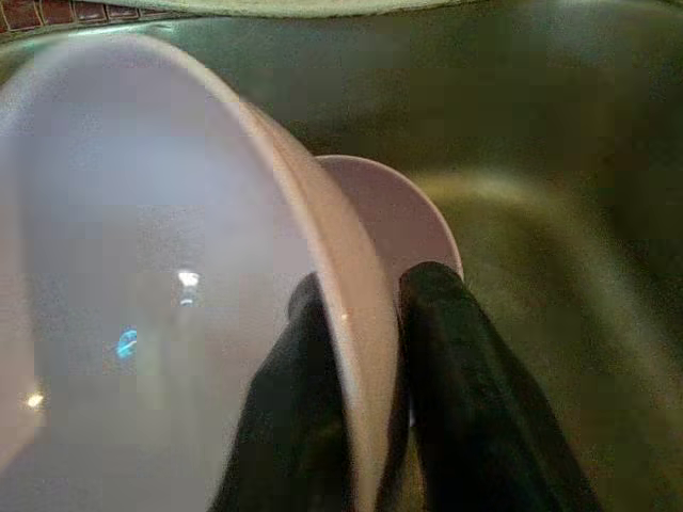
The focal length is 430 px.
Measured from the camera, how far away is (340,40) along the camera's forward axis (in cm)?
24.1

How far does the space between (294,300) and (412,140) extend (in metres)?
0.238

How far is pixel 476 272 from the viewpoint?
0.301m

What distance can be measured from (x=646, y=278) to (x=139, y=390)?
27.3cm

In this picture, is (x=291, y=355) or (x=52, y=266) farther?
(x=52, y=266)

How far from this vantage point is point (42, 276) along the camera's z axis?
0.145 meters

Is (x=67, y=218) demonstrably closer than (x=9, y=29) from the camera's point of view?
Yes

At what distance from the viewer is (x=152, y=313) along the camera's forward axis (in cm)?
14.5

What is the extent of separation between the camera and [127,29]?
0.778 ft

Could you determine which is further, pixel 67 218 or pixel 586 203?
pixel 586 203

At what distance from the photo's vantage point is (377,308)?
7.1 cm

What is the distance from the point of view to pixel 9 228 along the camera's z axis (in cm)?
14.0

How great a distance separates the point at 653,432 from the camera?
0.731 feet

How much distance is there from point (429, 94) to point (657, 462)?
0.236m

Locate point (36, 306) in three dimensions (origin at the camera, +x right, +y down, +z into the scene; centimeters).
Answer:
(-10.4, 1.9, 14.6)

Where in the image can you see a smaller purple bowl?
[395, 213]

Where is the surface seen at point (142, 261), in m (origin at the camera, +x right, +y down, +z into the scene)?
(-0.066, 0.004, 0.142)

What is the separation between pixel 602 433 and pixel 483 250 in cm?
13.4
